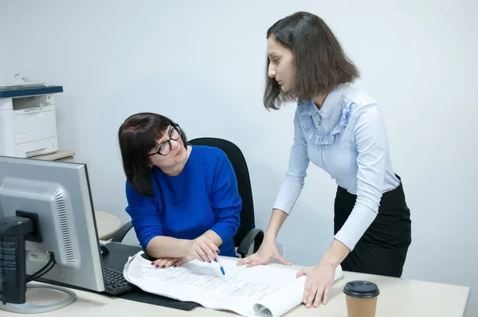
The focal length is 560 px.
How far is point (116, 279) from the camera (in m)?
1.622
